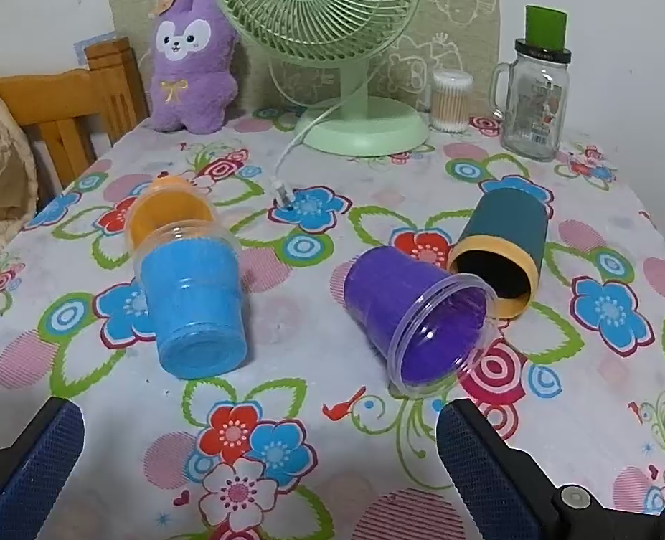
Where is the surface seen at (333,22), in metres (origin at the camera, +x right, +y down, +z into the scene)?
(0.010, -0.238, 0.380)

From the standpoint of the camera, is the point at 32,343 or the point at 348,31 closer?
the point at 32,343

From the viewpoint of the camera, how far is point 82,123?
677mm

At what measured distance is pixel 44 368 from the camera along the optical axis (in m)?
0.264

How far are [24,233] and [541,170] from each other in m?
0.603

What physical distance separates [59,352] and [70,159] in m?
0.589

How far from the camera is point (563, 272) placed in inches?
13.30

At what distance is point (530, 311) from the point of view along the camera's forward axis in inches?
12.01

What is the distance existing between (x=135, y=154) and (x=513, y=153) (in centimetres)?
49.3

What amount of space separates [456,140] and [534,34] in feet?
0.574

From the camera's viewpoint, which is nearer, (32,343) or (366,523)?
(366,523)

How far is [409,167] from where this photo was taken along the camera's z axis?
1.563 ft

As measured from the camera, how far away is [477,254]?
32.0cm

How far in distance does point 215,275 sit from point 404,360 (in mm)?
125

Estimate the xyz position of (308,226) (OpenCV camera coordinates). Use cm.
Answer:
(-2.1, -3.9, 39.1)

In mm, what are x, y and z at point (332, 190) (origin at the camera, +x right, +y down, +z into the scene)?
(1, -80, 440)

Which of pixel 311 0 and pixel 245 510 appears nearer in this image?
pixel 245 510

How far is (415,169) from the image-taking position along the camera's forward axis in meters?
0.472

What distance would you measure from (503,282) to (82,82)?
683 millimetres

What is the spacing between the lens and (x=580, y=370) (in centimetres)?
26.2

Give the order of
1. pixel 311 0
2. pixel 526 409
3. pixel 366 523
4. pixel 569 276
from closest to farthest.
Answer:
pixel 366 523
pixel 526 409
pixel 569 276
pixel 311 0

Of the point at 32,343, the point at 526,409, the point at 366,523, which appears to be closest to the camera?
the point at 366,523

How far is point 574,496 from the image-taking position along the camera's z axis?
0.231 ft
